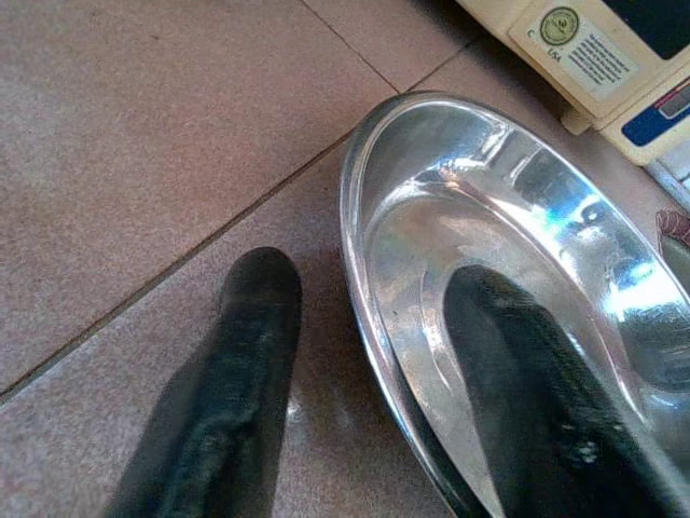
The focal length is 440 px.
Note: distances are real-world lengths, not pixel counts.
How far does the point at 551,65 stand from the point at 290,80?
0.171m

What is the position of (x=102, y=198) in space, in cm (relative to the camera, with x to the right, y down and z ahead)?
(-5.9, -1.4, 10.2)

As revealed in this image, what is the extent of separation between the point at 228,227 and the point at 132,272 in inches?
1.11

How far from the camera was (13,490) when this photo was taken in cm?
7.0

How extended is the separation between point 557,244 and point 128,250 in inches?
7.19

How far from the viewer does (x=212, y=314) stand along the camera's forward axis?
0.336 feet

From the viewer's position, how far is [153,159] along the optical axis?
115mm

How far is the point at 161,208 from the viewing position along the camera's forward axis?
109mm

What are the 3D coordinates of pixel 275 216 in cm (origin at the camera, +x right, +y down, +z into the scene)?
(-2.1, -1.2, 12.7)

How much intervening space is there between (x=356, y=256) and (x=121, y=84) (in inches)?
3.42

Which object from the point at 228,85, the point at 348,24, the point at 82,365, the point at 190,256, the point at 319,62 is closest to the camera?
the point at 82,365

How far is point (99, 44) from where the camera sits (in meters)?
0.125

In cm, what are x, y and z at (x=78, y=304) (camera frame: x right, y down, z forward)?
(-5.6, 1.0, 8.8)

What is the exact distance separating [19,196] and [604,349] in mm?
219

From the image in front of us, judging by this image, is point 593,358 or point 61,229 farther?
point 593,358

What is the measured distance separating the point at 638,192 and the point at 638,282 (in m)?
0.163

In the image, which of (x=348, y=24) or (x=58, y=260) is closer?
(x=58, y=260)

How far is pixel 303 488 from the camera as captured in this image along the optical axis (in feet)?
0.304

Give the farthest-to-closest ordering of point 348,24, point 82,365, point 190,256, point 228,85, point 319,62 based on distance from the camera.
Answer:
point 348,24
point 319,62
point 228,85
point 190,256
point 82,365

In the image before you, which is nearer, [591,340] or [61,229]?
[61,229]

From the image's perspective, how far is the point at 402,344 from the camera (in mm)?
135

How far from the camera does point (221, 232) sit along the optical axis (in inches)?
4.53

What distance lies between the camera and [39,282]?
87 mm
